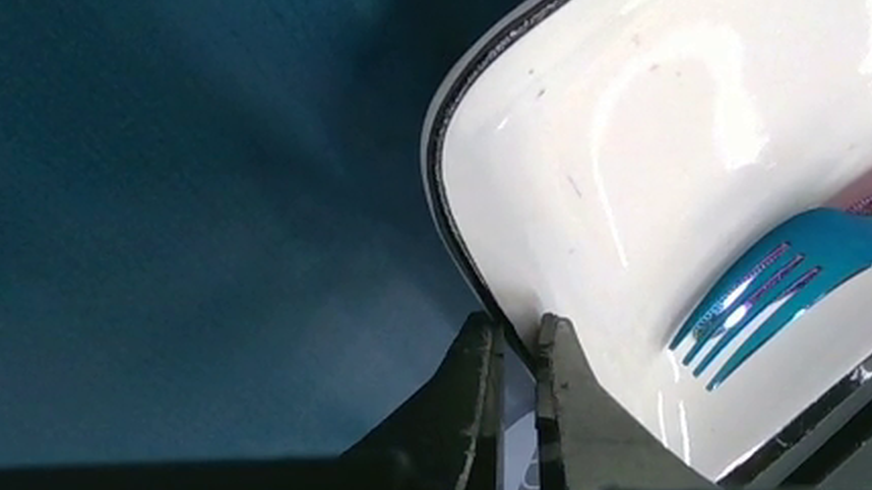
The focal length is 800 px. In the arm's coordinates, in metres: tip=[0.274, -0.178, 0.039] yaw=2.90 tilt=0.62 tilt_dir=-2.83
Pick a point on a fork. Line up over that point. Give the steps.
Fork: at (824, 245)
Spot straight below the gripper: (461, 265)
Gap right in the image ~ 0.093 m
Gap up in the image ~ -0.013 m (as if seen from straight overhead; perspective puts the point's pixel above the landing spot)
Image right, in the arm's axes = (cos(yaw), sin(yaw)) = (cos(2.90), sin(2.90)) = (-0.971, 0.239)
Image up, in the arm's axes = (-sin(yaw), cos(yaw)) = (-0.239, -0.971)
Move = gap right * image right + gap up * image up = 0.093 * (-0.971, 0.239) + (-0.013) * (-0.239, -0.971) = (-0.087, 0.035) m
New position = tip + move = (0.274, -0.178) + (-0.087, 0.035) = (0.187, -0.143) m
Length of the move = sqrt((-0.087)**2 + 0.035**2) = 0.094 m
Lined up to begin with (within 0.02 m)? 0.094 >= 0.02, so no
